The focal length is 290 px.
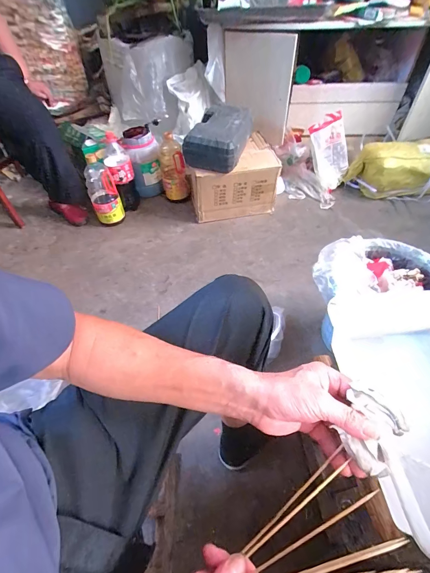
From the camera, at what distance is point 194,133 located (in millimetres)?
986

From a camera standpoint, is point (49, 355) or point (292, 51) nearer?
point (49, 355)

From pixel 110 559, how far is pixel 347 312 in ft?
1.797

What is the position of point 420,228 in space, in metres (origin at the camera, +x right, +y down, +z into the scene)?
(0.792, -0.225, 1.115)

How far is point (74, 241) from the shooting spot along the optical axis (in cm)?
114.4

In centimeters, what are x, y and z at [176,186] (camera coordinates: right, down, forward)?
(-16.5, -42.5, 123.2)

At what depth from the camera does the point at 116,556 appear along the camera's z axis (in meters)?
0.301

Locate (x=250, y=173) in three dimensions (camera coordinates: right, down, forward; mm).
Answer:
(130, -415, 1069)

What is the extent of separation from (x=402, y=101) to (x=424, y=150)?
238 mm

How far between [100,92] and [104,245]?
2.427ft

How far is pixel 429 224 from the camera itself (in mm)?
1119

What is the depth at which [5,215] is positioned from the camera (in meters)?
1.251

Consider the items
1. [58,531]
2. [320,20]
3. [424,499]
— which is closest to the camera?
[58,531]

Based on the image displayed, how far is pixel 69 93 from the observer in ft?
4.068

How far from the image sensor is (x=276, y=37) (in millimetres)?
1053

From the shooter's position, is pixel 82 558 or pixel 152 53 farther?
pixel 152 53

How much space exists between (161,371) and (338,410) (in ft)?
0.599

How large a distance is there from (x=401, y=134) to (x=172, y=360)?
4.800 ft

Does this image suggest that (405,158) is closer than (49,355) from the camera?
No

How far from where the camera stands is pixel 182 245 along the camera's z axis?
1116 mm

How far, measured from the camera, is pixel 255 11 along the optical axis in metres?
1.016

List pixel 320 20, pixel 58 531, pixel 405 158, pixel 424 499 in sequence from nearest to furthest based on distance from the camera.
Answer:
pixel 58 531, pixel 424 499, pixel 320 20, pixel 405 158

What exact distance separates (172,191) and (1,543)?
119.5 centimetres
